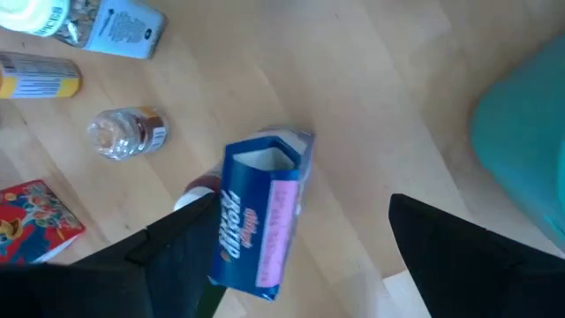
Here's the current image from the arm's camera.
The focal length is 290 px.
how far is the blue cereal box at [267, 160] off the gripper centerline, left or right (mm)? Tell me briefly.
Estimate: 17 millimetres to the left.
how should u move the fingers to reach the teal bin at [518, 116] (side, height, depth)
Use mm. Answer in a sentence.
It needs 120 millimetres to the right, 22 millimetres up and 60 millimetres forward.
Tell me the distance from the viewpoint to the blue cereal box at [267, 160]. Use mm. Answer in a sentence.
The depth is 131 millimetres.
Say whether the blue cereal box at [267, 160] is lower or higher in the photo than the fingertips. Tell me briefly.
In the photo, the blue cereal box at [267, 160] appears higher than the fingertips.
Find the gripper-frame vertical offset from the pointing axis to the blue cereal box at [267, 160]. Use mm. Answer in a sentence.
Offset is 8 millimetres up.
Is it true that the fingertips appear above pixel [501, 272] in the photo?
Yes.
